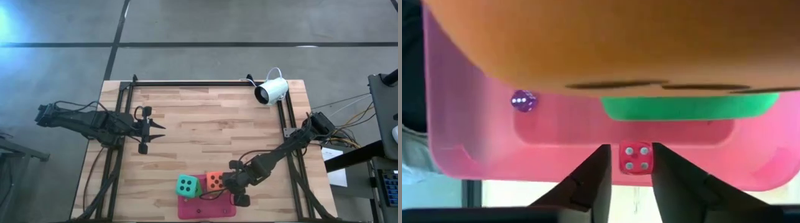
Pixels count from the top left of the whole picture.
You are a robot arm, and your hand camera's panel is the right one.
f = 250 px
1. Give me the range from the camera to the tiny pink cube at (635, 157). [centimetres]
10.0
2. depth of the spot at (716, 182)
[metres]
0.068
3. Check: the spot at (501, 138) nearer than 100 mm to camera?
No.
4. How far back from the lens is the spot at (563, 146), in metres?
0.191
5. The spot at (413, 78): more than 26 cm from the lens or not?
Yes.
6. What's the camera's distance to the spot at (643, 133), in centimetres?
17.6
